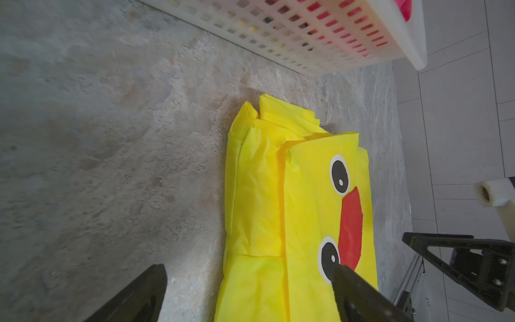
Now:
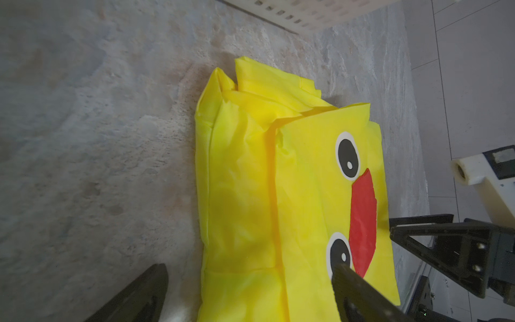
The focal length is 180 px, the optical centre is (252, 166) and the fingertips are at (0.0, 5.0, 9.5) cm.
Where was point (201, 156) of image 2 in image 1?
[231, 164]
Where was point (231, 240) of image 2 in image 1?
[249, 231]
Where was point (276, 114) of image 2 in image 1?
[285, 137]
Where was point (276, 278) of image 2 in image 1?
[280, 265]
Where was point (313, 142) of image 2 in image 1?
[312, 160]
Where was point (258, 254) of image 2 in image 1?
[268, 244]
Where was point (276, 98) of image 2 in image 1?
[287, 125]
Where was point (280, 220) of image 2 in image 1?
[285, 218]
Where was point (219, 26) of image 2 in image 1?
[246, 68]
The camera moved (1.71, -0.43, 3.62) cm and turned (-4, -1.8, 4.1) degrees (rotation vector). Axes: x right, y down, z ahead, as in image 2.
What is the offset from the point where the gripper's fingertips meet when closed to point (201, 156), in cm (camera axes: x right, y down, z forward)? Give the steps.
In image 1: (231, 164)
Lens distortion: small
With the camera's turn undone = (231, 164) rotated by (4, 1.8, -4.1) degrees = (236, 153)
Parallax in x = 236 - 201 = 35 px
Pixels from centre = 236 - 252 = -16 px
Depth = (focal length * move right - pixels from centre * move ahead) / parallax = (180 * 1.71 - (-16) * 3.62) / 35 = (307.8 - (-57.92)) / 35 = 365.72 / 35 = 10.4 cm
Right of the camera = (x - centre x) * depth / focal length = (201 - 252) * 10.4 / 180 = -2.9 cm
Down from the camera = (y - centre y) * depth / focal length = (156 - 166) * 10.4 / 180 = -0.6 cm
From the fingertips = (right, down, depth) - fingertips = (-2.9, -0.6, 10.4) - (0.0, 5.0, 9.5) = (-2.9, -5.6, 0.9) cm
Between the fingers? no
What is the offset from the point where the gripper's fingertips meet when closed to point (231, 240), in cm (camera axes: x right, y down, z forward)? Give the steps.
In image 1: (249, 231)
Lens distortion: small
With the camera's turn undone = (249, 231) rotated by (4, 1.8, -4.1) degrees = (259, 217)
Parallax in x = 259 - 231 = 28 px
Pixels from centre = 259 - 252 = 7 px
Depth = (focal length * move right - pixels from centre * move ahead) / parallax = (180 * 1.71 - 7 * 3.62) / 28 = (307.8 - 25.34) / 28 = 282.46 / 28 = 10.1 cm
Right of the camera ≈ -1.2 cm
Down from the camera ≈ 3.9 cm
From the fingertips = (right, down, depth) - fingertips = (-1.2, 3.9, 10.1) - (0.0, 5.0, 9.5) = (-1.2, -1.1, 0.6) cm
Between the fingers? maybe
